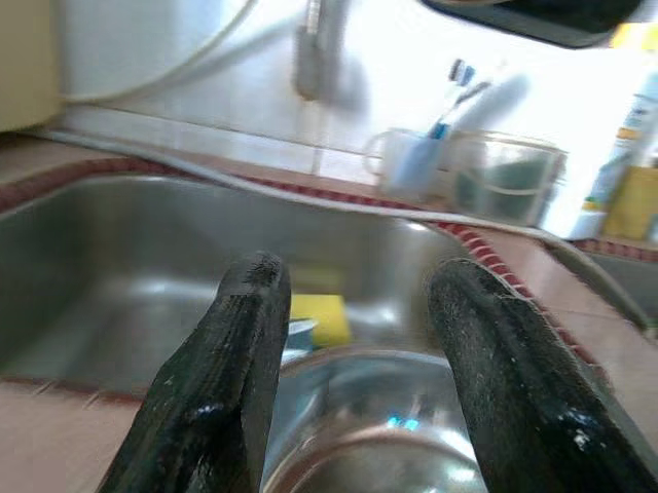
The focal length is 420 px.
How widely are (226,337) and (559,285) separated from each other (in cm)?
35.3

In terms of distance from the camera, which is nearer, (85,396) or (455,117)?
(85,396)

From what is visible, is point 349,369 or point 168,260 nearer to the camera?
point 349,369

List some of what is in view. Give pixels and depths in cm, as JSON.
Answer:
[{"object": "bowl", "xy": [380, 435], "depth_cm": 15.5}]

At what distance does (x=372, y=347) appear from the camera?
16.6 cm

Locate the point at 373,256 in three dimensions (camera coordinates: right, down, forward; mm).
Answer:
(48, 14, 477)

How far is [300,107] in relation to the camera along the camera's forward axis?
0.50 m

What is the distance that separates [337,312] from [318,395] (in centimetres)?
32.2

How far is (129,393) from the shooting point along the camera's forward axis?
0.528ft

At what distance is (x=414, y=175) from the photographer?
47.5cm

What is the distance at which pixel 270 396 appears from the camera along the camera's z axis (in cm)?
7.9

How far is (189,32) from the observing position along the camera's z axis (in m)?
0.47

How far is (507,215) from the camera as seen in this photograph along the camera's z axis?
44.1 cm

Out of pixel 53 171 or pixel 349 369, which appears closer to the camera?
pixel 349 369

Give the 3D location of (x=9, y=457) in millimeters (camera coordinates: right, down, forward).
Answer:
(-100, 67, 129)

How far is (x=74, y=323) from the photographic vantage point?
390 millimetres

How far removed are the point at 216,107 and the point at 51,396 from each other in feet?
1.36

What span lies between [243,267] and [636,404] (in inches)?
9.15
